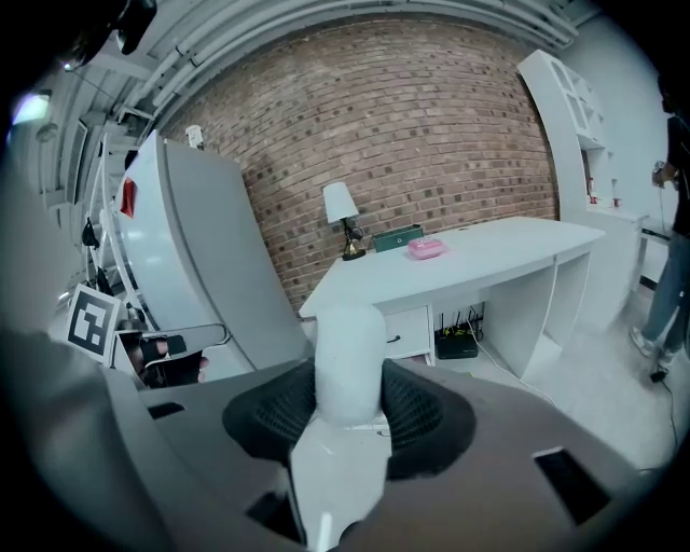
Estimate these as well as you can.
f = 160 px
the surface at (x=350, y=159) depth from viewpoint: 83.8 centimetres
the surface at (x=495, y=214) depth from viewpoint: 86.1 centimetres
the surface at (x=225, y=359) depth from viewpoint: 53.6 centimetres
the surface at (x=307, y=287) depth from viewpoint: 111.9 centimetres
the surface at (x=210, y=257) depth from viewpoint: 55.1 centimetres
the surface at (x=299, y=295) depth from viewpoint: 114.6 centimetres
